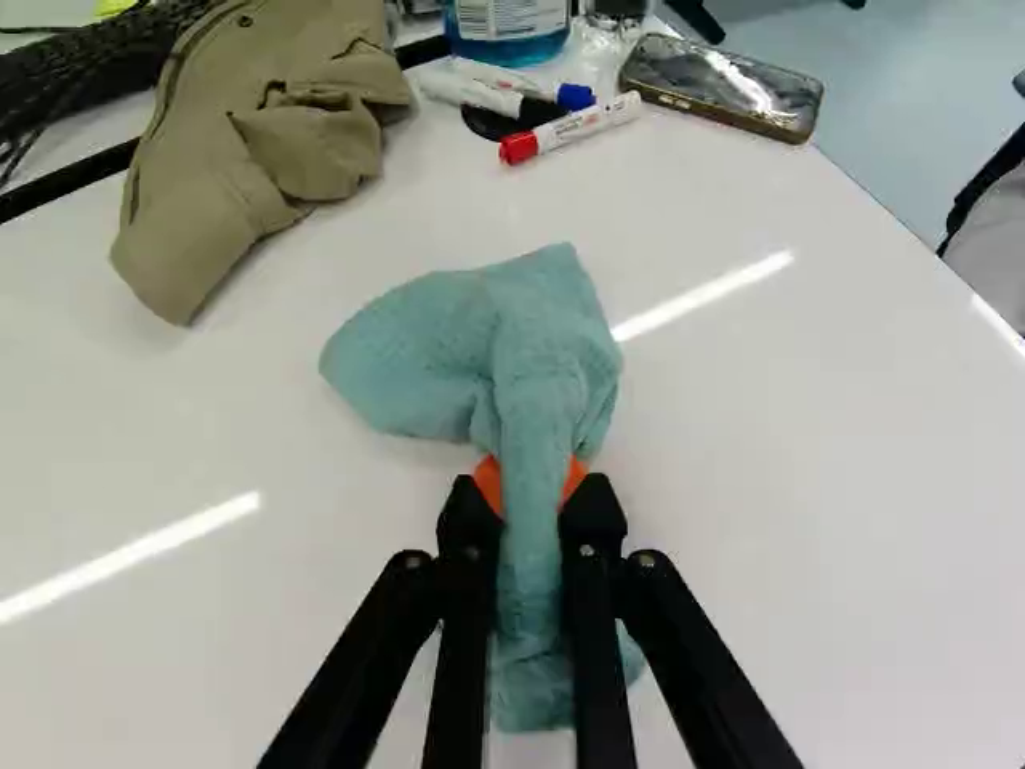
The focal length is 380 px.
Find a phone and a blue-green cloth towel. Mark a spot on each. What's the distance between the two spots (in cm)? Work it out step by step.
Phone: at (684, 76), depth ≈ 31.4 cm
Blue-green cloth towel: at (497, 356), depth ≈ 15.0 cm
Gap across the image ≈ 29.1 cm
Depth gap = 31.4 - 15.0 = 16.4 cm
Distance = sqrt(gap across the image^2 + depth gap^2) = sqrt(29.1^2 + 16.4^2) = 33.4 cm
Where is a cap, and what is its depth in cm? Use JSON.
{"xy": [518, 148], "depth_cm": 28.3}
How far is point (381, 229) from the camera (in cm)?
27.1
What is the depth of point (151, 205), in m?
0.25
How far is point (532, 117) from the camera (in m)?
0.30
